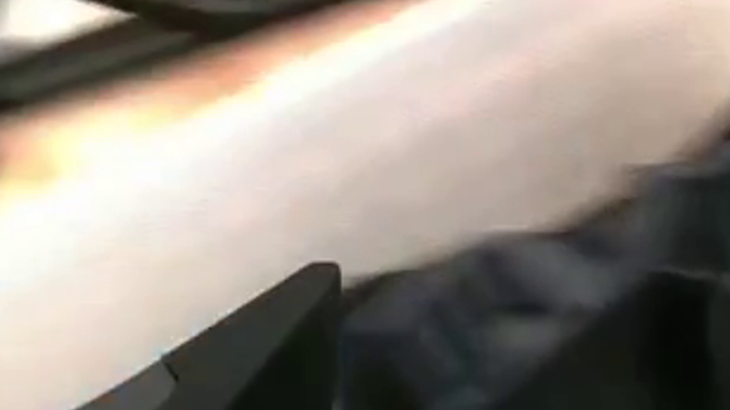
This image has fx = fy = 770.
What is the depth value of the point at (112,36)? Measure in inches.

26.4in

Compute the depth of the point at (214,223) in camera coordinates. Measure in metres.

0.297m

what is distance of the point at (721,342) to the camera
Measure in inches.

3.9in

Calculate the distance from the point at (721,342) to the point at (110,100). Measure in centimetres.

60.5cm

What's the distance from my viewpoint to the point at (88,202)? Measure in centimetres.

28.0cm

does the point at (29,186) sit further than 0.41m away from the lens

yes

